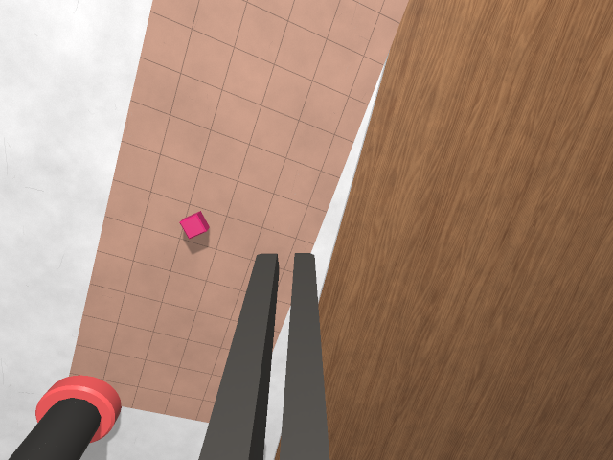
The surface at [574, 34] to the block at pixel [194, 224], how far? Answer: Roughly 1302 millimeters
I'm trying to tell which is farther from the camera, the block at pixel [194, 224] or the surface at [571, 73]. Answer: The surface at [571, 73]
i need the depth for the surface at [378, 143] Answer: Roughly 1001 millimeters
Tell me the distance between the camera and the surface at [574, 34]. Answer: Roughly 978 millimeters
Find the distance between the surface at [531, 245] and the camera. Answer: Roughly 1165 millimeters
